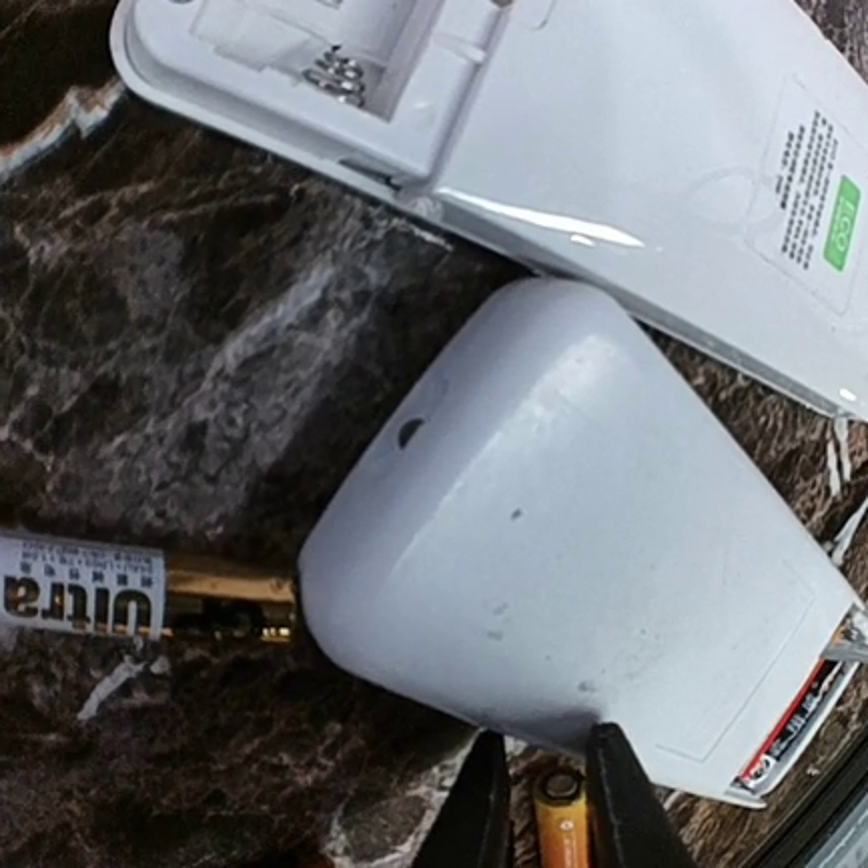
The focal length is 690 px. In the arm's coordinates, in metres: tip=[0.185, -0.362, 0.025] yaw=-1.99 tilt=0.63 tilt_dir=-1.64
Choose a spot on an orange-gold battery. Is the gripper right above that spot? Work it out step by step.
Orange-gold battery: pixel (562, 788)
Spot straight below the gripper: (503, 709)
Gap right in the picture ≈ 0.007 m
Gap up in the picture ≈ -0.019 m
Picture right, in the arm's axes = (cos(yaw), sin(yaw)) = (cos(-1.99), sin(-1.99)) = (-0.407, -0.913)
Picture up, in the arm's axes = (-sin(yaw), cos(yaw)) = (0.913, -0.407)
Move = gap right · picture right + gap up · picture up = 0.007 · (-0.407, -0.913) + (-0.019) · (0.913, -0.407) = (-0.020, 0.001) m
Goal = tip + move = (0.185, -0.362) + (-0.020, 0.001) = (0.165, -0.361) m
Length of the move = √((-0.020)² + 0.001²) = 0.02002 m
Lined up (within 0.02 m)? 0.02002 ≥ 0.02, so no
